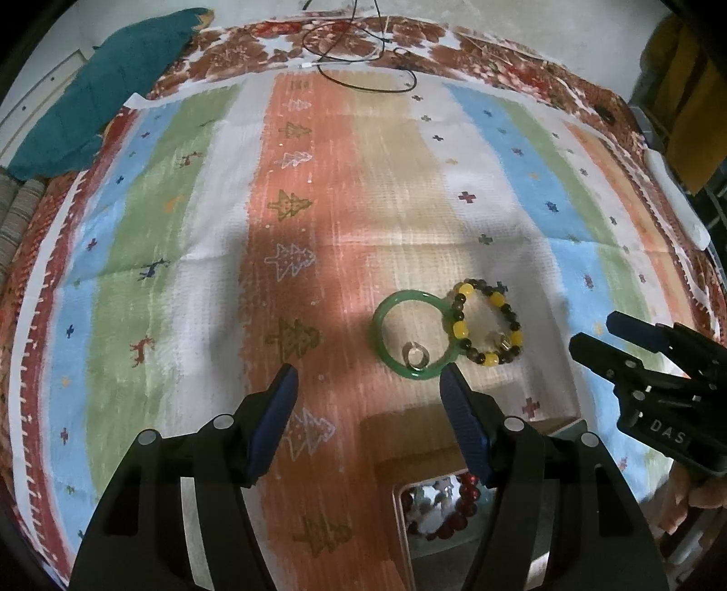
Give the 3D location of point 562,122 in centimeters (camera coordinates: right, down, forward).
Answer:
(48.5, -44.4, 46.3)

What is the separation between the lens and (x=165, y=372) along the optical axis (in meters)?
0.174

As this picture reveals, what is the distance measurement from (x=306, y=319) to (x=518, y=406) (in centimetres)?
19.2

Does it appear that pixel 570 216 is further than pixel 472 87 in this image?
No

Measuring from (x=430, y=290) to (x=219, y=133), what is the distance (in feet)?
1.106

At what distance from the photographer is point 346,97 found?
1.123 ft

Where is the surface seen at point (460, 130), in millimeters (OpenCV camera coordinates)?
(135, -250, 343)

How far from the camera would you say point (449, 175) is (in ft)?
0.968

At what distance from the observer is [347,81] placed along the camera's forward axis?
36.6 cm

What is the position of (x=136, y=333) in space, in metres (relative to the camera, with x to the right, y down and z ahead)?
(-0.204, 0.029, 0.182)

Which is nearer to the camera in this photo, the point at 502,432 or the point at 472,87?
the point at 502,432

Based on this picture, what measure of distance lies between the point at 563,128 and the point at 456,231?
1.754 feet

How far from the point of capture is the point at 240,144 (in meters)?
0.280

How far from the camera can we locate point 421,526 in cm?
14.7

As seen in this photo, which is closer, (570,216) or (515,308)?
(515,308)

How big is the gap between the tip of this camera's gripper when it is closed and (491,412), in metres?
0.065

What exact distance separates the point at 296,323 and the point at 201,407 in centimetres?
9.9

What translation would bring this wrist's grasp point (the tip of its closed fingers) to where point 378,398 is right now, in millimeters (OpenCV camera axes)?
(7, 36, 62)

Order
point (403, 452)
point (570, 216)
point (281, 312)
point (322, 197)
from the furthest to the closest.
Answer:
point (570, 216), point (322, 197), point (281, 312), point (403, 452)

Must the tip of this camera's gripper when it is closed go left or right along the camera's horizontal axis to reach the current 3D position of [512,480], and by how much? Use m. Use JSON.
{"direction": "right", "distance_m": 0.036}

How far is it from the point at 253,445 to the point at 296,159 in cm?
29.1

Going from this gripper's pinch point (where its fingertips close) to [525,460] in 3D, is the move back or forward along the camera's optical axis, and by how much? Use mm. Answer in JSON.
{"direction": "back", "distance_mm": 74}

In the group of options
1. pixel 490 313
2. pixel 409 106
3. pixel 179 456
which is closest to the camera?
pixel 179 456

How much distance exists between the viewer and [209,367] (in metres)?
0.182

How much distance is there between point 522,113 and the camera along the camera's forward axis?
1.398 ft

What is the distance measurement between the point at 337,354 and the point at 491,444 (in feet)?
0.477

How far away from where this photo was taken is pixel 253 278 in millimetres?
215
